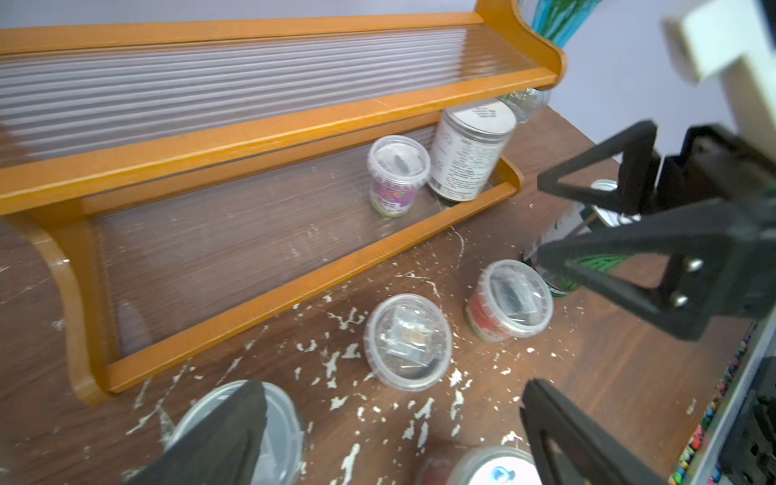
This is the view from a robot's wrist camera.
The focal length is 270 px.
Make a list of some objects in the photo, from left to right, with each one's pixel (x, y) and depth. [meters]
1. wooden shelf rack: [102, 127]; 0.152 m
2. clear plastic container: [281, 454]; 0.166 m
3. clear plastic container: [399, 166]; 0.297 m
4. clear plastic container: [408, 338]; 0.217 m
5. white tin can: [470, 140]; 0.296 m
6. clear plastic container: [509, 298]; 0.256 m

